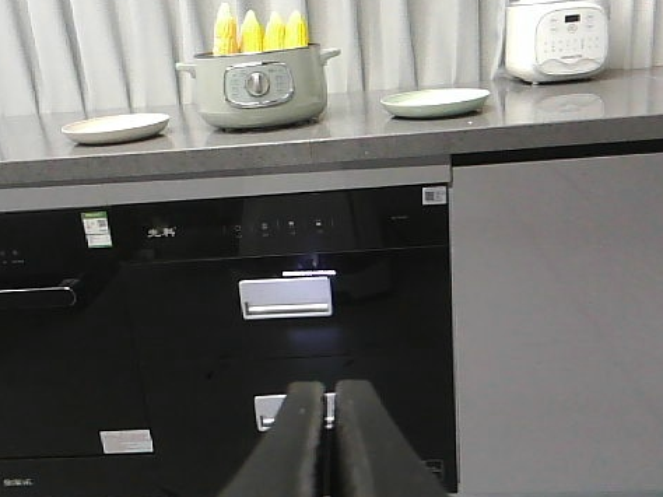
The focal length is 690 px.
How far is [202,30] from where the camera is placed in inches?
67.06

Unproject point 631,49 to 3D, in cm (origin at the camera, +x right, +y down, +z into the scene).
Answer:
(69.1, -45.8, 162.3)

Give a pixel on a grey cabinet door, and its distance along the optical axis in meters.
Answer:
(583, 310), 1.213 meters

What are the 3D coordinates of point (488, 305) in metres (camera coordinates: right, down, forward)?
(0.277, 0.102, 1.222)

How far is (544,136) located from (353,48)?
0.72m

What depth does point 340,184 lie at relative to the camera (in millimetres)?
1154

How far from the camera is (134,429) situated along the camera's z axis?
4.495 ft

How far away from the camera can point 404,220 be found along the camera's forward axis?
3.855 ft

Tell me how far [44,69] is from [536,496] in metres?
1.51

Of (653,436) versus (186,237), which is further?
(653,436)

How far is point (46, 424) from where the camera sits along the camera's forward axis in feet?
4.52

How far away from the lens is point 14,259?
1.25m

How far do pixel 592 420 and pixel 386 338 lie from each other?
41.5cm

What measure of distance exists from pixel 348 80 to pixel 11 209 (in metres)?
0.86

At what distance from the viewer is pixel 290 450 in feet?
0.30

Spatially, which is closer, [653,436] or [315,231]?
[315,231]

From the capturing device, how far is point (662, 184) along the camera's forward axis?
109.5 centimetres

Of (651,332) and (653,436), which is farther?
(653,436)
